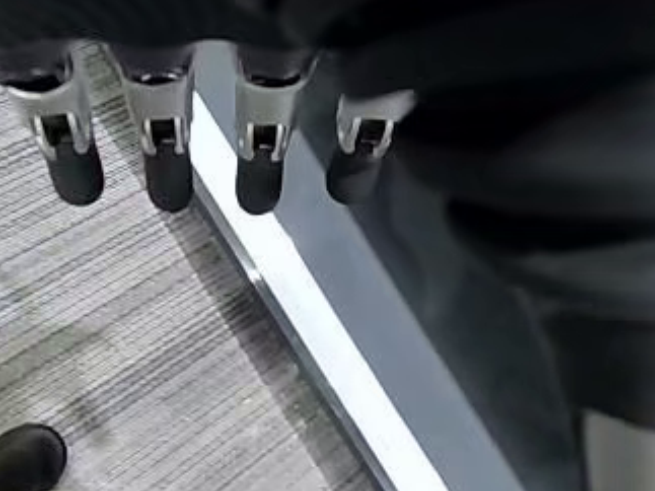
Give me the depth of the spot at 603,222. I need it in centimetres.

Somewhere near 6.5 centimetres.

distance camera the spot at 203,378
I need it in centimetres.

Around 60.2 centimetres.

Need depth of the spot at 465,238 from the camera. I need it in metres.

The spot at 465,238 sits about 0.079 metres away.

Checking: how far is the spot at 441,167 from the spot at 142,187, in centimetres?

Around 58.7 centimetres.

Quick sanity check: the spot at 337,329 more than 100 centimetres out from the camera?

no

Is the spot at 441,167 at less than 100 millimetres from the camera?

yes

